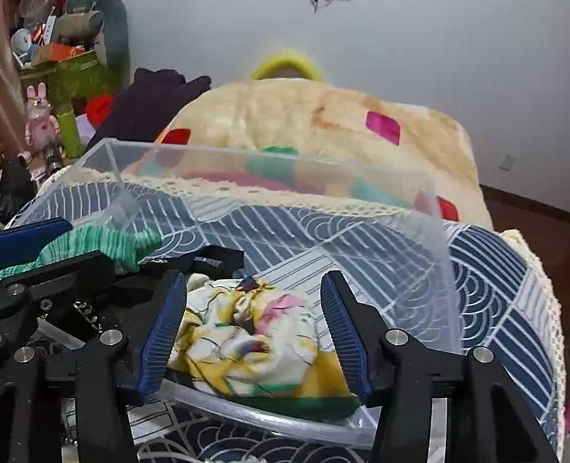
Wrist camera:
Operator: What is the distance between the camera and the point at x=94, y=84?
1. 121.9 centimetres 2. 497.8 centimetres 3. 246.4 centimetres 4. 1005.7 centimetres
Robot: 1. 121.9 centimetres
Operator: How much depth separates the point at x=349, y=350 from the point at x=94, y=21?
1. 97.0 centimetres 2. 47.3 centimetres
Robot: 1. 97.0 centimetres
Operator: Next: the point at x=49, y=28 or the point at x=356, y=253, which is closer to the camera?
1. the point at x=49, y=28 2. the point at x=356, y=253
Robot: 2. the point at x=356, y=253
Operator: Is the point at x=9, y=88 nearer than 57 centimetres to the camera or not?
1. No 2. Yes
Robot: 1. No
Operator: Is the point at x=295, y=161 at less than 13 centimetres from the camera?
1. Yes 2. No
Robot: 2. No
